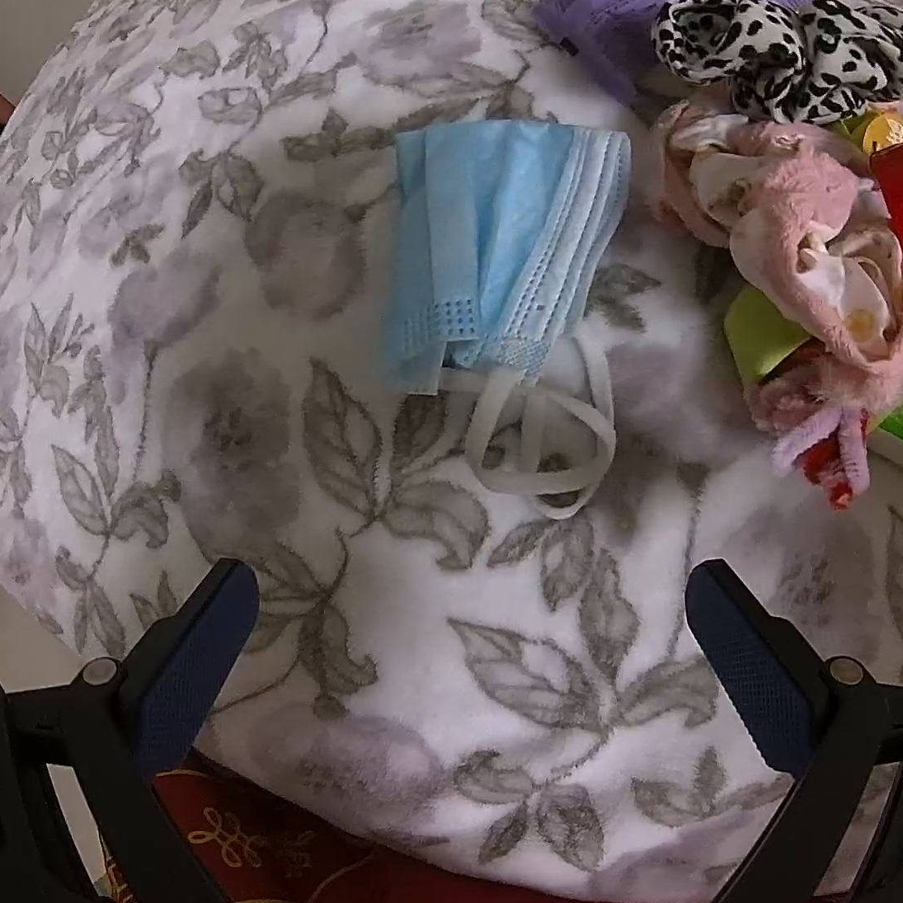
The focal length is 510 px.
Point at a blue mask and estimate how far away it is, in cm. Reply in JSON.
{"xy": [510, 210], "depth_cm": 13.4}
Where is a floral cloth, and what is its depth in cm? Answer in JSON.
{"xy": [148, 385], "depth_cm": 18.0}
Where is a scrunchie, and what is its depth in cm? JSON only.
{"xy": [807, 65], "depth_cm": 8.0}
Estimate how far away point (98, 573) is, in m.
0.17
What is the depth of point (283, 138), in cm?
18.6
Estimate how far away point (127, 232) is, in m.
0.20
